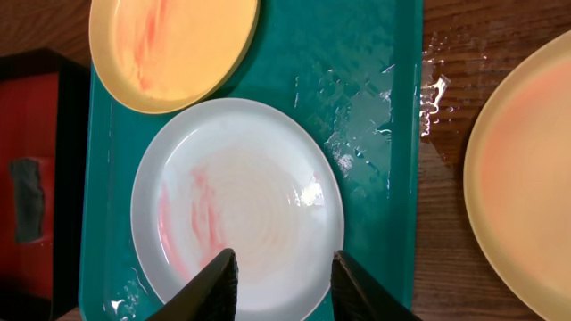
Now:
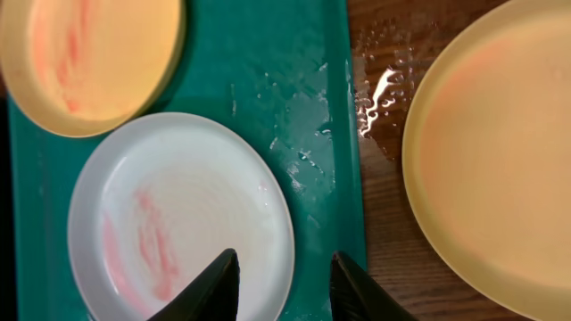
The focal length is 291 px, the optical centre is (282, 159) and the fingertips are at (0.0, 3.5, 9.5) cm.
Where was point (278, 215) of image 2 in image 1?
[329, 207]
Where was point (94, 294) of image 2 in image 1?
[147, 259]
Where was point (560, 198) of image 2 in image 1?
out of view
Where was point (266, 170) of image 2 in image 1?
[323, 163]
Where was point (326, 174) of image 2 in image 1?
[380, 173]
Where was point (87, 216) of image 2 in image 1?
[148, 188]
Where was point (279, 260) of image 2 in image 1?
[325, 251]
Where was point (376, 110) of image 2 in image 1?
[438, 115]
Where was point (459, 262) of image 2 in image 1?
[513, 278]
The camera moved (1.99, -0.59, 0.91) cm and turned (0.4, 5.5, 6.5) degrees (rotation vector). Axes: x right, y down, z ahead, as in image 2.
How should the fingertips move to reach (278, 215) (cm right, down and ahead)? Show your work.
Match in image 1: (329, 207)
Lens distortion: small
Without the rotation = (329, 207) rotated by (-0.4, -5.5, -6.5) degrees = (306, 205)
Parallax in x = 306 − 278 = 28 px
Pixels from centre = 306 − 282 = 24 px
Depth = (focal length × move right − pixels from centre × move ahead) / parallax = (291 × 1.99 − 24 × 0.91) / 28 = (579.09 − 21.84) / 28 = 557.25 / 28 = 19.9 cm
Right of the camera = (x − centre x) × depth / focal length = (278 − 282) × 19.9 / 291 = -0.3 cm
Down from the camera = (y − centre y) × depth / focal length = (215 − 159) × 19.9 / 291 = 3.8 cm
Offset = (right, down, depth) − fingertips = (-0.3, 3.8, 19.9) − (0.0, 3.5, 9.5) = (-0.3, 0.3, 10.4) cm
Is that point where the fingertips would close? no
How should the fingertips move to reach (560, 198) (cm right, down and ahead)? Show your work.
Match in image 1: out of view, so can't triangulate
Depth by eye ≈ 16.9 cm
Right of the camera ≈ 16.4 cm
Down from the camera ≈ 2.3 cm
Offset = (right, down, depth) − fingertips = (16.4, 2.3, 16.9) − (0.0, 3.5, 9.5) = (16.4, -1.2, 7.4) cm
Is that point where the fingertips would close? no
